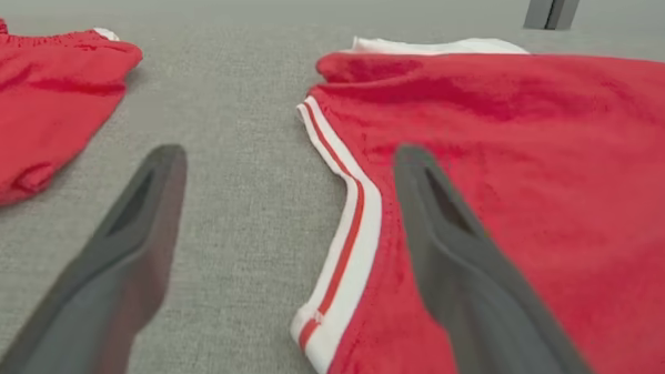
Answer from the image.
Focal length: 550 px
The estimated depth of the spot at pixel [134, 91] from the camera is 320 mm.
Measured in 3D, the distance from the spot at pixel [167, 340] to the spot at pixel [343, 306] is 63 mm.
Comparing the spot at pixel [257, 69] and the spot at pixel [608, 93], the more distant object is the spot at pixel [257, 69].
The estimated distance from the spot at pixel [257, 69] to the spot at pixel [134, 91] is 80 mm.
From the camera's viewpoint, the closer of the spot at pixel [167, 340] and the spot at pixel [642, 90] is the spot at pixel [167, 340].
The distance separating the spot at pixel [608, 93] and the spot at pixel [184, 10] is roughly 584 mm.
Seen from the camera, the spot at pixel [343, 306] lies at a depth of 199 mm.
Looking through the camera, the spot at pixel [184, 10] is about 722 mm away.
